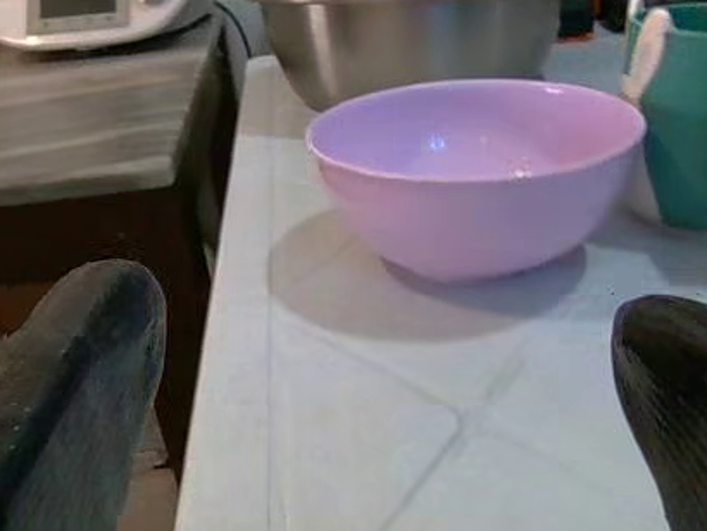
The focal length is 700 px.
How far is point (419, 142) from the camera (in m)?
0.360
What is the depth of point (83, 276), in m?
0.089
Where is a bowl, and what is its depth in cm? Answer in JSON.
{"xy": [494, 202], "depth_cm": 24.4}
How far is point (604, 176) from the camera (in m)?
0.254
